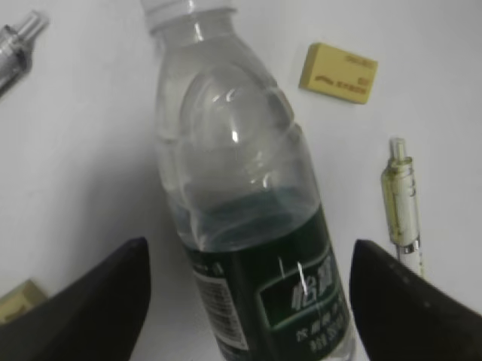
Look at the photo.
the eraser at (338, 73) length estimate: 32 mm.
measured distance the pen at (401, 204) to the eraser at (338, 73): 77 mm.
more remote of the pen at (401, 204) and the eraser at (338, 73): The pen.
